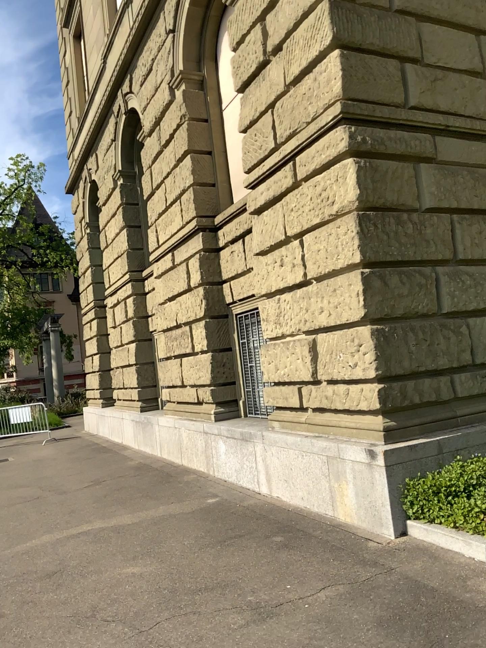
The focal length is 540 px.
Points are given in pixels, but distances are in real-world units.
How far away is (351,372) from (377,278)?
0.87 meters

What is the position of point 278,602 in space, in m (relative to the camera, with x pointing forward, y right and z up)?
(3.44, 0.23, -1.83)

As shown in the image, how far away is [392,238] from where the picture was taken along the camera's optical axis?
16.0 ft

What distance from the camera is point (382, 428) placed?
4676 mm

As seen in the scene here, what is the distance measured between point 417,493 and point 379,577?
3.05ft

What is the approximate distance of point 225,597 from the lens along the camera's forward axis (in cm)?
360

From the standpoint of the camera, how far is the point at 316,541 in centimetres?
440

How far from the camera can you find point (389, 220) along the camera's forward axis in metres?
4.91

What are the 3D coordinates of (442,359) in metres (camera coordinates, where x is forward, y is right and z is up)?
(4.82, 1.80, -0.38)

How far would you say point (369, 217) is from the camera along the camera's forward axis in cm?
483

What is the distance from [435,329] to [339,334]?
870mm

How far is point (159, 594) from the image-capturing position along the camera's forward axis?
3713 millimetres

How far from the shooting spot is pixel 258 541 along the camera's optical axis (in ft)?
14.8

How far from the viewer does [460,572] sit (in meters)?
3.61

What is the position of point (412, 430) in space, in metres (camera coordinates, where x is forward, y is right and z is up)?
(4.67, 1.48, -0.99)
